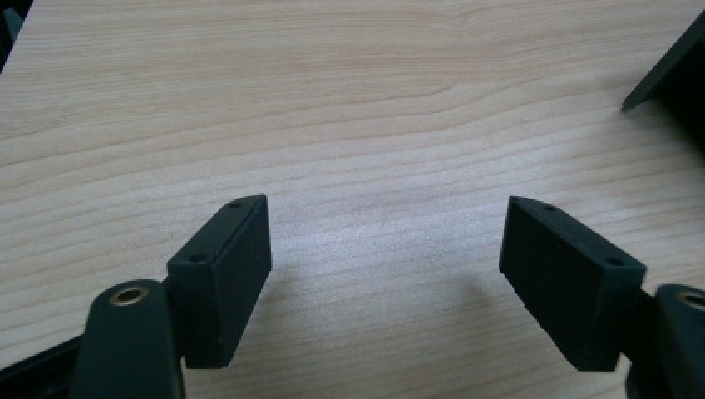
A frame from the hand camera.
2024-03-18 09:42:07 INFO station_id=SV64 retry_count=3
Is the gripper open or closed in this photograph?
Open
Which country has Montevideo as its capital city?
Uruguay
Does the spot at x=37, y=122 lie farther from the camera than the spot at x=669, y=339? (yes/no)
Yes
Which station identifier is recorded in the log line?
The recorded station identifier is SV64.
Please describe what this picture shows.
The picture shows two black gripper fingers held apart above a light wood-grain surface, with a dark object partly visible at the right edge.
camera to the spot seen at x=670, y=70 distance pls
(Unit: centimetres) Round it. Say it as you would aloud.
Thirteen centimetres
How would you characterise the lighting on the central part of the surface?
Soft, with a pale sheen
